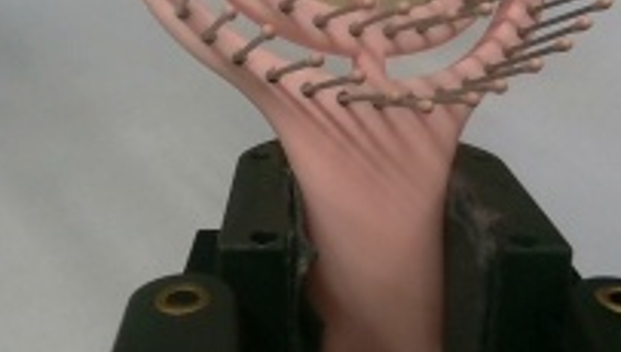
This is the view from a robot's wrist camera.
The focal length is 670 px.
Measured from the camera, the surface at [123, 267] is 0.224 m away.
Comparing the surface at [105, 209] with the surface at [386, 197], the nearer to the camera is the surface at [386, 197].
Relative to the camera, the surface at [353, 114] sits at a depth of 0.081 m.
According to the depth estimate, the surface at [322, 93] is 0.078 m from the camera.
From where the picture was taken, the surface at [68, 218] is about 0.236 m away.
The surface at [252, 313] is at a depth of 0.075 m.
